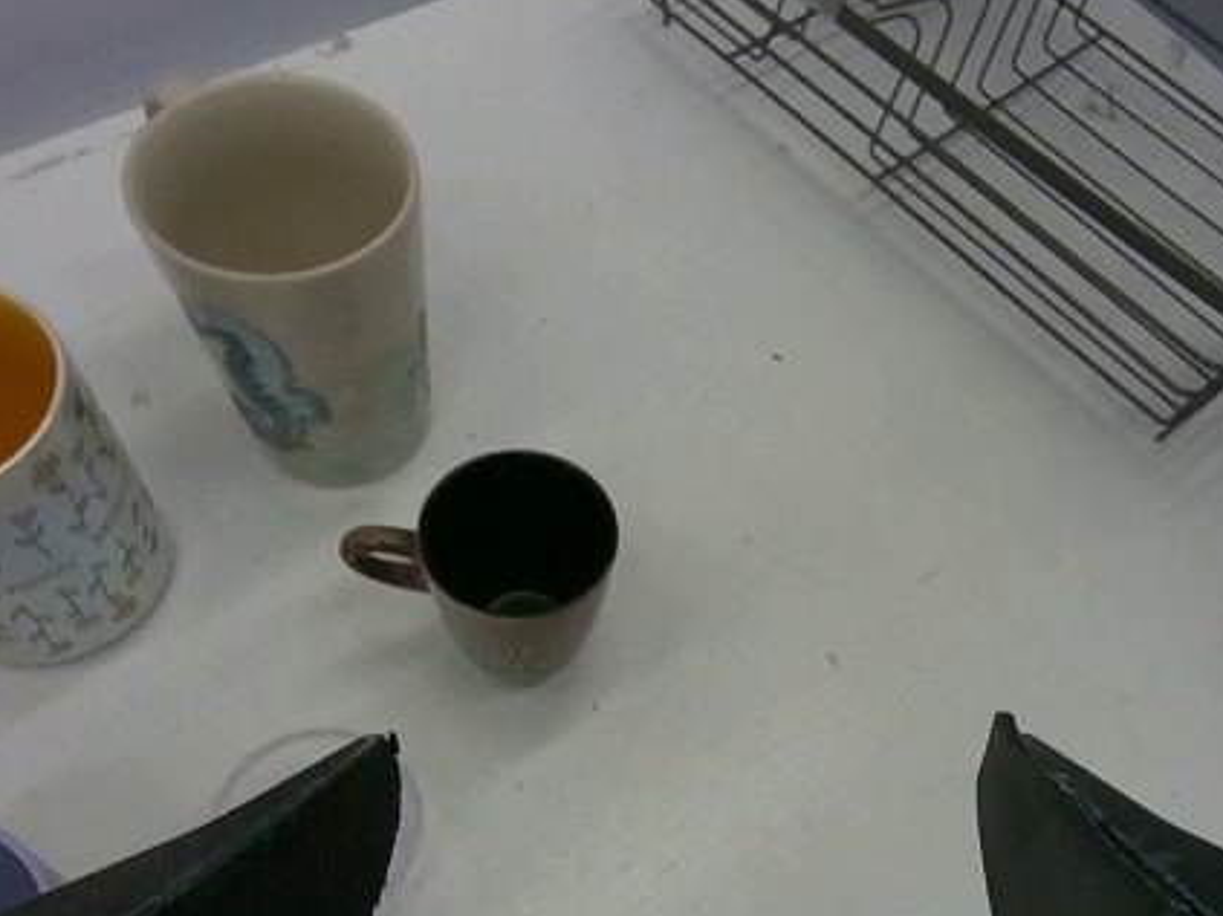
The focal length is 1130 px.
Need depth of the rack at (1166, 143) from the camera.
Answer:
Somewhere near 0.646 m.
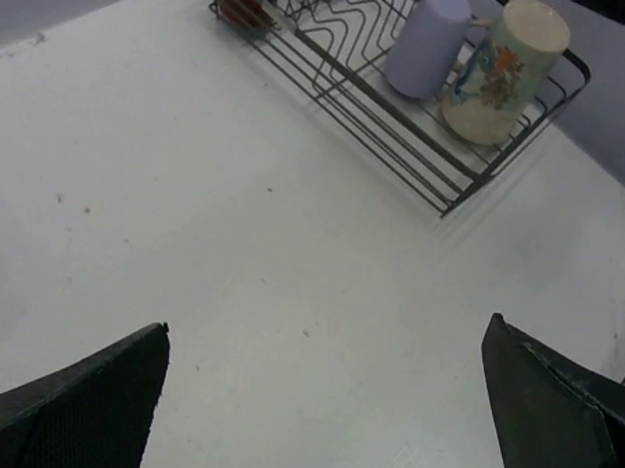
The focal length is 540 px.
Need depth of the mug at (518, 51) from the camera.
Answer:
Somewhere near 0.527 m.
